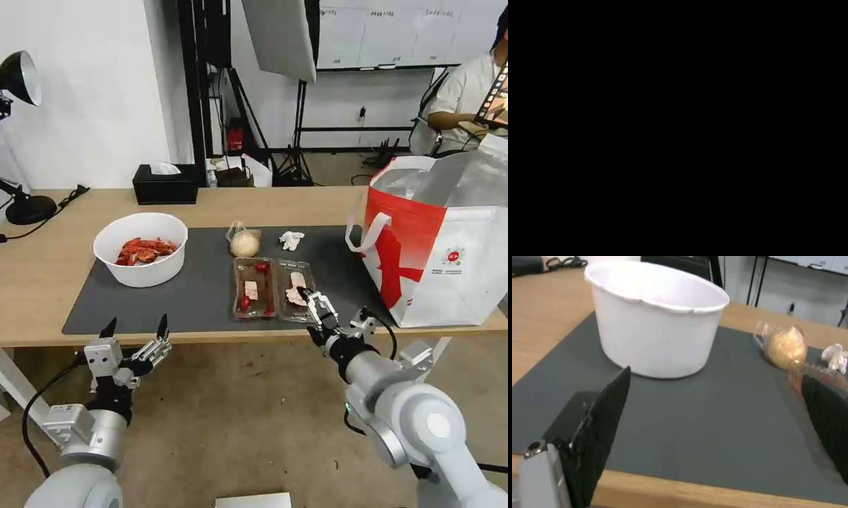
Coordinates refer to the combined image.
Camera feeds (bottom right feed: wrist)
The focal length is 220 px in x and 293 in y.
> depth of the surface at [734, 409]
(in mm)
~307 millimetres
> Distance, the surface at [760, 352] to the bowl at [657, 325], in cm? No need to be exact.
~27 centimetres
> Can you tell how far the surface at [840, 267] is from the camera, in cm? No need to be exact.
~259 centimetres
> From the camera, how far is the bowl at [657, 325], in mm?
~288 millimetres
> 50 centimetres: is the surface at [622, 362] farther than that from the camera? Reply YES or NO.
NO
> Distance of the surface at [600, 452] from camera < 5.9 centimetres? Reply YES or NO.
NO
